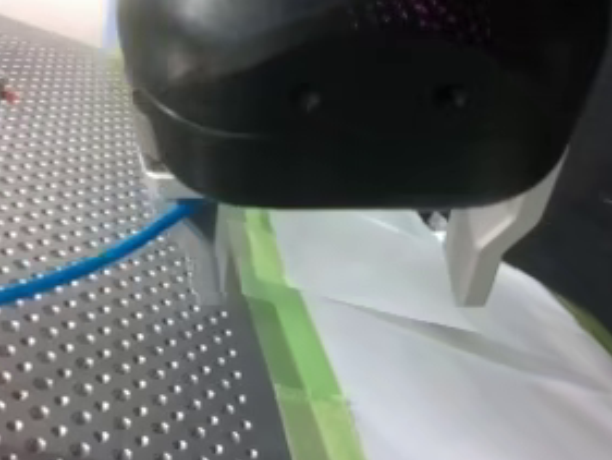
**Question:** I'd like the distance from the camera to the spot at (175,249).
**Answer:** ~19.6 inches

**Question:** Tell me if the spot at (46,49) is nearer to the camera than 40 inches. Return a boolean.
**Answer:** True

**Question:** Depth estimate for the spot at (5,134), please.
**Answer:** ~21.3 inches

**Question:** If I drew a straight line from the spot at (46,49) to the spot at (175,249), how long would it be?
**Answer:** ~15.1 inches

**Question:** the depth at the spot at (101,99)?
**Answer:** ~27.3 inches

